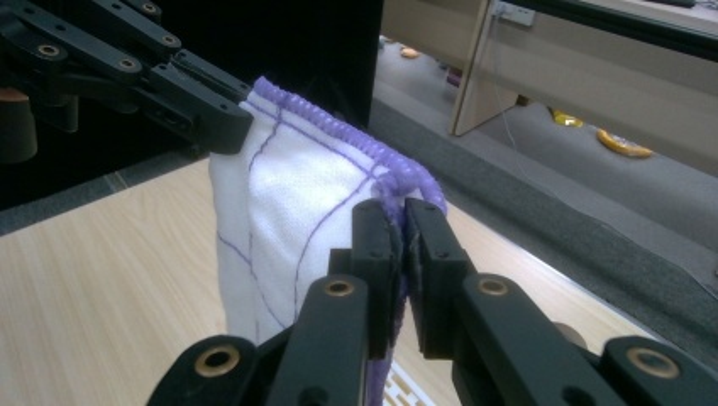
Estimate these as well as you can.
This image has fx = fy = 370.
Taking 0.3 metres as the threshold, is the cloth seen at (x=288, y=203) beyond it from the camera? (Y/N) N
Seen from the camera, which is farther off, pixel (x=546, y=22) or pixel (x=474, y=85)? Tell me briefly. Probably pixel (x=474, y=85).
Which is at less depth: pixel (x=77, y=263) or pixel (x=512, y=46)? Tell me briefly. Should be pixel (x=77, y=263).
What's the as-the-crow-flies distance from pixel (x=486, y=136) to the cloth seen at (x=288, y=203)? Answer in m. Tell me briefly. 1.88 metres or so.
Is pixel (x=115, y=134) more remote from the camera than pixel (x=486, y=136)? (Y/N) N
